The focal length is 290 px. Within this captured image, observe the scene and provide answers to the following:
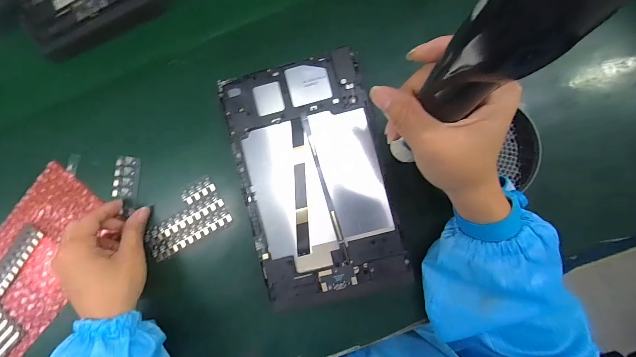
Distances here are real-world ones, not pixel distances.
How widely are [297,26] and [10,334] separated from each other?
484 mm

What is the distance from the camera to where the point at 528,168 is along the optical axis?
0.302 metres

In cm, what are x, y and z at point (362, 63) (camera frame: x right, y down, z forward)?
(5.0, -12.8, 31.9)

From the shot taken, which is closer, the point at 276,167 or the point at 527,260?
the point at 527,260

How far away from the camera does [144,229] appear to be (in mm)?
317

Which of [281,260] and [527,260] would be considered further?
[281,260]

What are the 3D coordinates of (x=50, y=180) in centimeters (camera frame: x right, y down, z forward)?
(-30.9, 0.2, 33.1)

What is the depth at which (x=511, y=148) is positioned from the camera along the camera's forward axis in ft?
1.031

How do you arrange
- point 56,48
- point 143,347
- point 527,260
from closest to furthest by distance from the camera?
point 527,260 < point 143,347 < point 56,48

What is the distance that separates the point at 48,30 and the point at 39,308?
31.6cm

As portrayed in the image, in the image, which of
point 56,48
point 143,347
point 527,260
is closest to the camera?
point 527,260

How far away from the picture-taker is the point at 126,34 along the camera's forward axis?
32.8cm

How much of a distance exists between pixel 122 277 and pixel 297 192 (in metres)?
0.184

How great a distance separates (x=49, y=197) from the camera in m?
0.330

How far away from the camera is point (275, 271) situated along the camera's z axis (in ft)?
0.978

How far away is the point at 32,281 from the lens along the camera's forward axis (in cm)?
32.9

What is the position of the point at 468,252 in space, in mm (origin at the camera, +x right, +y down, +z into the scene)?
(130, 64, 248)

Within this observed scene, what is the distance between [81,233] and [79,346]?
0.097m

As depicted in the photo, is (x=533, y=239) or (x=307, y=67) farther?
(x=307, y=67)

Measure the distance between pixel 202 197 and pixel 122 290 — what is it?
11.4 centimetres

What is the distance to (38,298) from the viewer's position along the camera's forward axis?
0.328 m

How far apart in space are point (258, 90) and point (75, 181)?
241 millimetres

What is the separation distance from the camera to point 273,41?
33.6 centimetres
